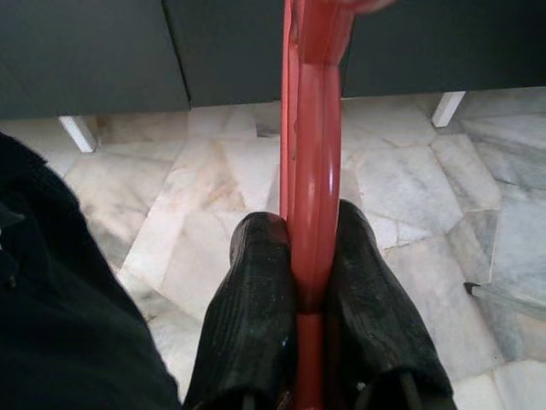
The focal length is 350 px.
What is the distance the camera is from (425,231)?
92.3cm

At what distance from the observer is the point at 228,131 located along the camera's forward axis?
114.7 centimetres

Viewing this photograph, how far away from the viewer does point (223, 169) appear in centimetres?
105.8

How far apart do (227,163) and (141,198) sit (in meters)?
0.272

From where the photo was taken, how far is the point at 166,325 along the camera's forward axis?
0.806 meters

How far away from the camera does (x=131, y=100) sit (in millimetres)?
858

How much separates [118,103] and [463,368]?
3.287 ft

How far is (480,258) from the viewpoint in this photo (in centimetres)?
87.7

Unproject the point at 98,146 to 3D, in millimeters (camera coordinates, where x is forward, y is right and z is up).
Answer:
(1125, -580, 189)

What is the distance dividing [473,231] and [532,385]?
1.183ft

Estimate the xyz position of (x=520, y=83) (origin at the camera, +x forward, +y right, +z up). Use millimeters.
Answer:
(893, 626, 312)

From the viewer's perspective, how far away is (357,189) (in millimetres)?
1006

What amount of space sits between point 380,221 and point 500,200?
351 mm

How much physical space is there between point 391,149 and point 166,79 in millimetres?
683

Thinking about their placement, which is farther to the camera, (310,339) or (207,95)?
(207,95)

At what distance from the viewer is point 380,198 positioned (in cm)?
98.6

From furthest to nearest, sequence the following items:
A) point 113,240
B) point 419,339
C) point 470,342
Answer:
point 113,240
point 470,342
point 419,339

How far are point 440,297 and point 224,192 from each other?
2.049 feet

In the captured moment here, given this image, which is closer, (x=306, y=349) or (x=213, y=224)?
(x=306, y=349)

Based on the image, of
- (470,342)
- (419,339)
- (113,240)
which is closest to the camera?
(419,339)

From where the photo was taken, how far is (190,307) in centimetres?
82.8

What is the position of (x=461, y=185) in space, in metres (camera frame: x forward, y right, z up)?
(1.003, 0.530, 0.055)

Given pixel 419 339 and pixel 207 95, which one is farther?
pixel 207 95
